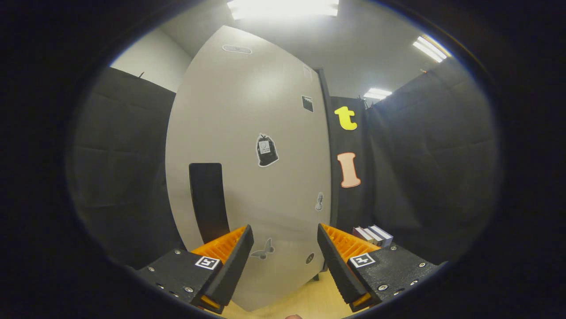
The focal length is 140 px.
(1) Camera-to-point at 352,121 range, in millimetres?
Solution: 925 mm
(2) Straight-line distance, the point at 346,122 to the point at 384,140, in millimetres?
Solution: 306 mm
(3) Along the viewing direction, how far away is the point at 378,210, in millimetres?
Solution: 778 mm
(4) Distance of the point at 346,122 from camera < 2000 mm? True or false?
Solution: true
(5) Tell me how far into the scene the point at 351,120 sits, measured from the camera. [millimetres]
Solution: 926 mm
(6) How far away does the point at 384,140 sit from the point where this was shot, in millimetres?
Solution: 811 mm
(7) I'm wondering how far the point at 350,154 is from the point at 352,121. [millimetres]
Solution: 291 mm
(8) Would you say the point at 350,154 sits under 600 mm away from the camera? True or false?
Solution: false
